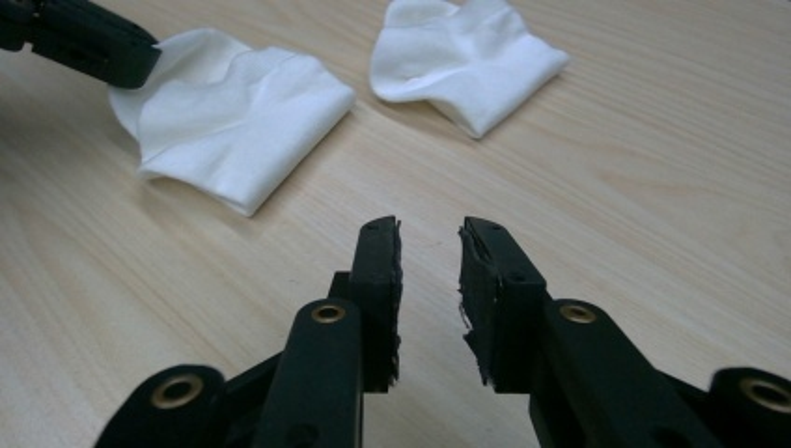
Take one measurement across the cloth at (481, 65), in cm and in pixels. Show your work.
True span ≈ 8.5 cm
Opposite edges: (385, 25), (536, 89)
Span in pixels = sqrt((536 - 385)^2 + (89 - 25)^2) = 164 px
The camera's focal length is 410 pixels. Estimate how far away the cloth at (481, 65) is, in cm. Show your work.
Depth = focal length * true span / span in pixels = 410 * 8.5 / 164 = 21.2 cm
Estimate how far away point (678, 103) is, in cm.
22.5
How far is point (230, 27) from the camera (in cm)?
24.7
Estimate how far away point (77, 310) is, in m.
0.145
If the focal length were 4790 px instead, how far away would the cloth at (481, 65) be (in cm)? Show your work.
Depth = focal length * true span / span in pixels = 4790 * 8.5 / 164 = 248.3 cm
